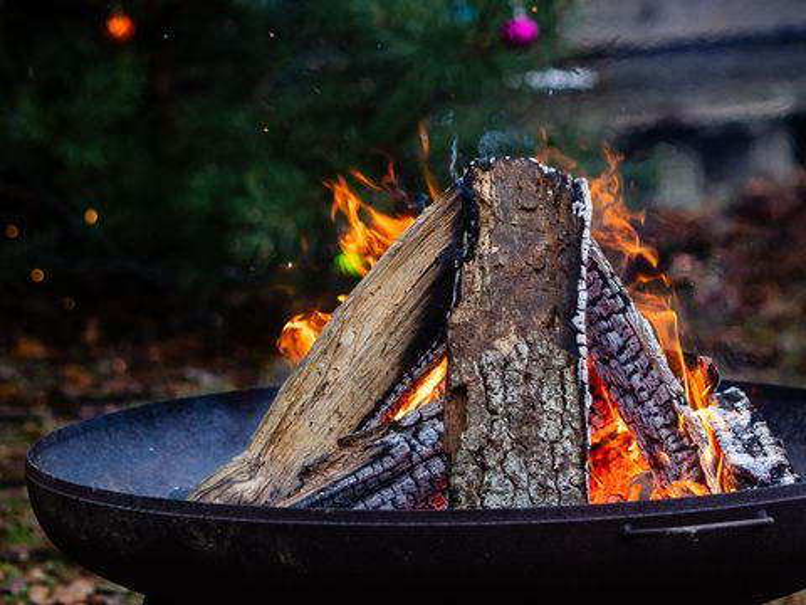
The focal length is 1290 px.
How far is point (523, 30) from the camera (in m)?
4.883
